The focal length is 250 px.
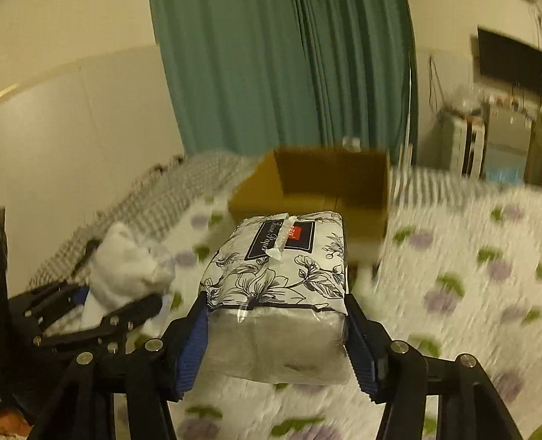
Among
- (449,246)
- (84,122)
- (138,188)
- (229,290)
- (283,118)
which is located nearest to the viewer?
(229,290)

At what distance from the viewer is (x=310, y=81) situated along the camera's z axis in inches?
73.96

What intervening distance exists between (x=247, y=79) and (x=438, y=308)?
1341 millimetres

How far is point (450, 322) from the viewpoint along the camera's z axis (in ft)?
0.738

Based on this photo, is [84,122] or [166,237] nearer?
[166,237]

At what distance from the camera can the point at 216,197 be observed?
0.533 metres

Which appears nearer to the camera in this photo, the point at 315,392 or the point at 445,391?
the point at 445,391

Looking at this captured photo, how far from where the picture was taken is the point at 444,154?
1.491 metres

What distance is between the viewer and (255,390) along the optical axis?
21.6cm

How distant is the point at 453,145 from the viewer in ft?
4.180

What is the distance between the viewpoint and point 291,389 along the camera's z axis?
0.208 m

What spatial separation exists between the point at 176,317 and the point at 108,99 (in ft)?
2.183

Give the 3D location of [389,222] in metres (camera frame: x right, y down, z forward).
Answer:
(0.202, 0.003, 0.391)

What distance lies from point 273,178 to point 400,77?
1877mm

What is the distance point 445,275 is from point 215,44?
4.067 feet

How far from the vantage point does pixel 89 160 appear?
21.97 inches

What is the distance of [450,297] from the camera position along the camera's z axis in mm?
248

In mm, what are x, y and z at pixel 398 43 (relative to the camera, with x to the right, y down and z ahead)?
(996, -1427, 1428)

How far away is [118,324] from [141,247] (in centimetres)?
5.4

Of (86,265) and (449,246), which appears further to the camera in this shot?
(86,265)

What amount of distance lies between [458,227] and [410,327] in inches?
7.62

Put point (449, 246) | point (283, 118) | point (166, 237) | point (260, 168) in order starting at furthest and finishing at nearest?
point (283, 118), point (166, 237), point (260, 168), point (449, 246)

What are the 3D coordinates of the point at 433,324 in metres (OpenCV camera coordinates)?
(0.195, 0.123, 0.233)
